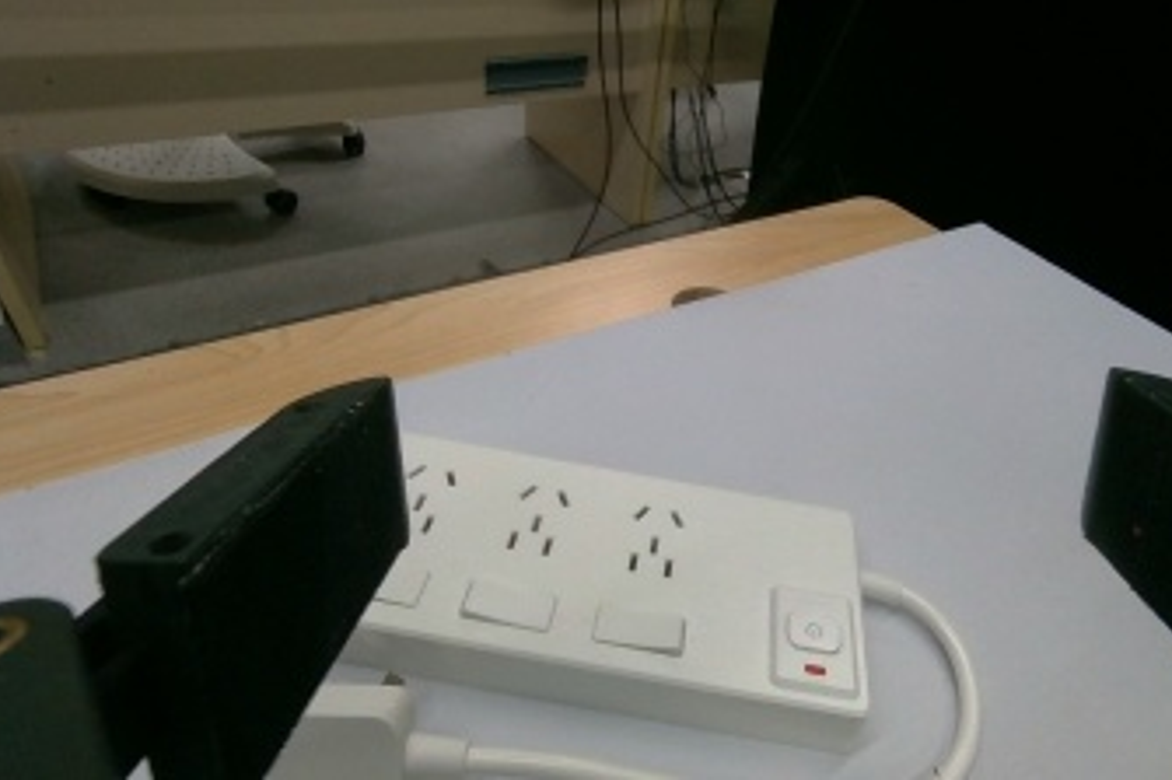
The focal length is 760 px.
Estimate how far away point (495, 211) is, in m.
1.78
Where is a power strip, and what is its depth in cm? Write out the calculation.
Position in the image: (599, 589)
Endpoints: (600, 709), (642, 478)
Size in pixels = √((642 - 600)² + (709 - 478)²) = 235 px
Physical size ≈ 8.6 cm
Depth = focal length · physical size / size in pixels = 760 · 8.6 / 235 = 27.8 cm
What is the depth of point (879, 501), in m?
0.34
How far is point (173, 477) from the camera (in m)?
0.30
